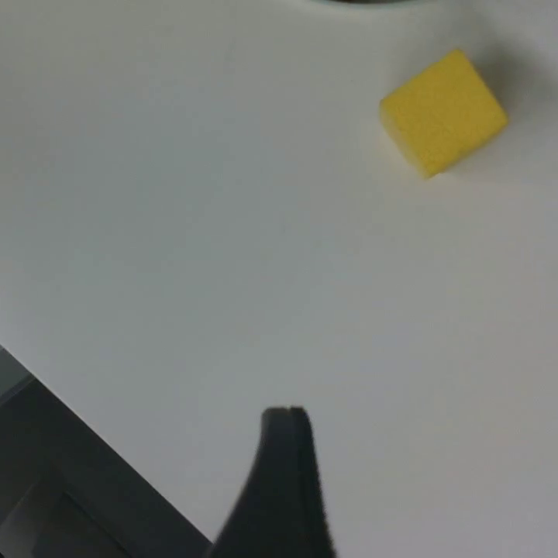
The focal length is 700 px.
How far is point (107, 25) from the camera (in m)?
0.34
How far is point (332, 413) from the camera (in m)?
0.32
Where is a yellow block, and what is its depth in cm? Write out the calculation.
Pixel: (442, 113)
Opposite edges: (414, 76), (469, 154)
Size in pixels = sqrt((469 - 414)**2 + (154 - 76)**2) = 95 px
Real size ~ 3.6 cm
Distance = focal length * real size / size in pixels = 700 * 3.6 / 95 = 26.5 cm
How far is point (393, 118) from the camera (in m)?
0.27
